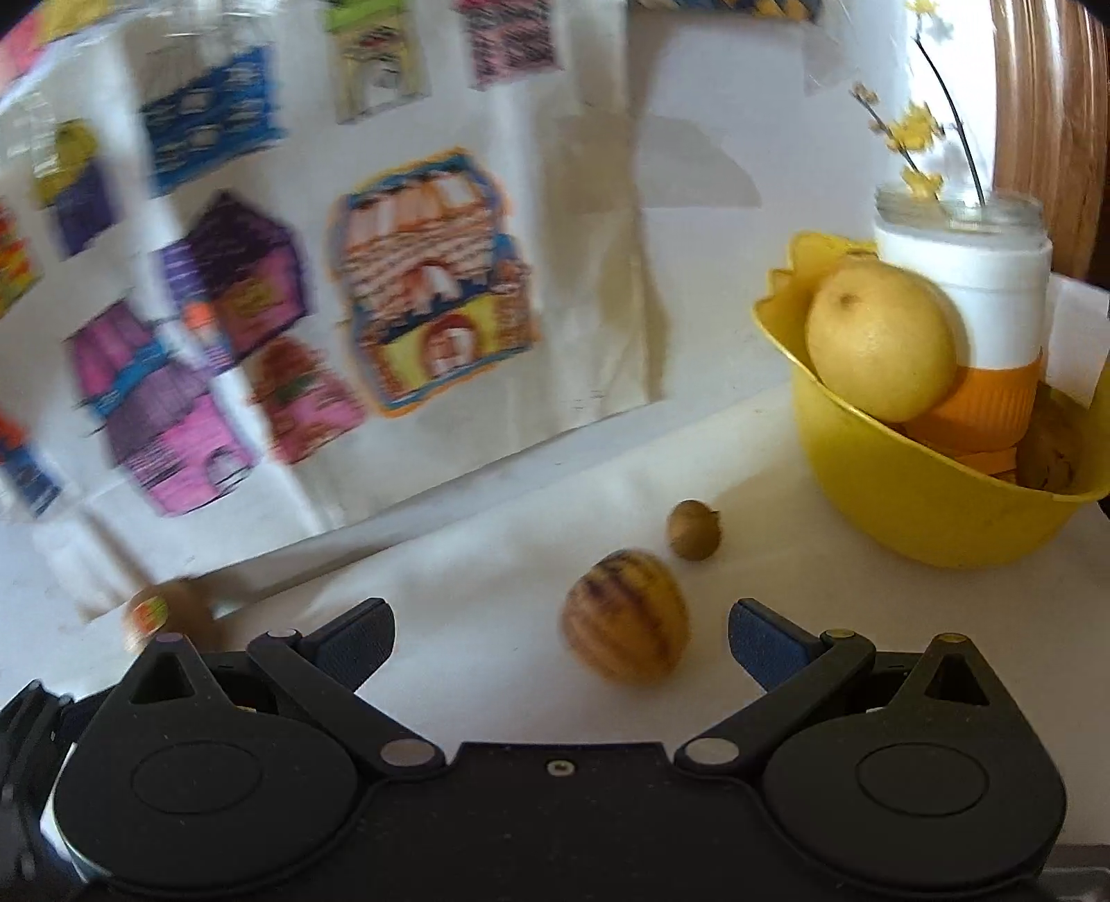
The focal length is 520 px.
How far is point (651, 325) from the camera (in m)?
0.261
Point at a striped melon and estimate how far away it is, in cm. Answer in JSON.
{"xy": [626, 615], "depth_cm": 17.7}
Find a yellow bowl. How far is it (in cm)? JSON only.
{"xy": [923, 500], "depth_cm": 16.2}
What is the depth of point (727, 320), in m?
0.273
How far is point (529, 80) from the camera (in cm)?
15.8
